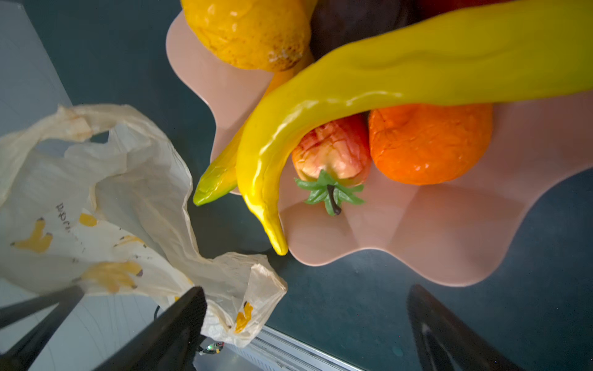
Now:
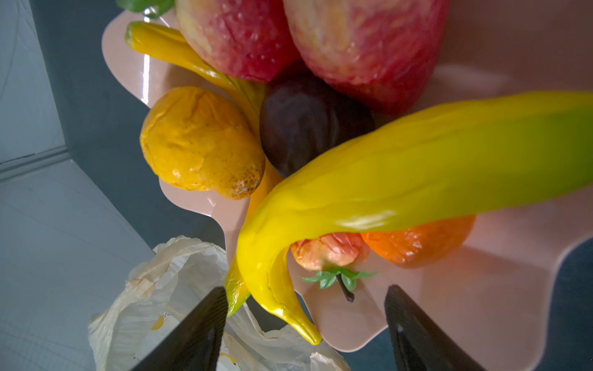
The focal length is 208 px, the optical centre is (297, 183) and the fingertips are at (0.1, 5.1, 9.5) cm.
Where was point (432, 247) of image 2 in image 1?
[445, 163]
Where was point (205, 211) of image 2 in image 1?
[203, 94]
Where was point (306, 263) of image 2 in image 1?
[307, 168]
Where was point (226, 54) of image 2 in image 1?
out of view
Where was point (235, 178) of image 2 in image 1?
[281, 38]
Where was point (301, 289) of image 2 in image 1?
[282, 203]
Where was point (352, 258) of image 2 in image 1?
[354, 172]
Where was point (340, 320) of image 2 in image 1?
[315, 234]
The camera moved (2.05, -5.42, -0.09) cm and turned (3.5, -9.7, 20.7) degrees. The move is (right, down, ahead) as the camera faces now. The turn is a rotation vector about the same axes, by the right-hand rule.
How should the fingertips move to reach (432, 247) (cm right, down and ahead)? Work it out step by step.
Match in image 1: (445, 163)
Lens distortion: small
With the camera's turn undone = (445, 163) rotated by (-3.5, 9.7, -20.7) degrees = (485, 109)
Shift in y = 109 − 247 = -138 px
Pixels from centre = 109 − 183 = -74 px
Depth = (focal length × move down − pixels from centre × move ahead) / shift = (208 × (-5.42) − (-74) × (-0.09)) / (-138) = (-1127.36 − 6.66) / (-138) = -1134.02 / (-138) = 8.2 cm
Right of the camera ≈ 5.3 cm
Down from the camera ≈ 2.4 cm
Offset = (right, down, depth) − fingertips = (5.3, 2.4, 8.2) − (0.1, 5.1, 9.5) = (5.2, -2.7, -1.3) cm
Between the fingers? no
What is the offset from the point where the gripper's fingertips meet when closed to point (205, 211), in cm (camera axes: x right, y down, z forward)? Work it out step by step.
Match in image 1: (203, 94)
Lens distortion: small, but non-square pixels can throw off triangulation
Depth ≈ 19.4 cm
Right of the camera ≈ -8.6 cm
Down from the camera ≈ 2.4 cm
Offset = (right, down, depth) − fingertips = (-8.6, 2.4, 19.4) − (0.1, 5.1, 9.5) = (-8.7, -2.7, 9.9) cm
Between the fingers? no
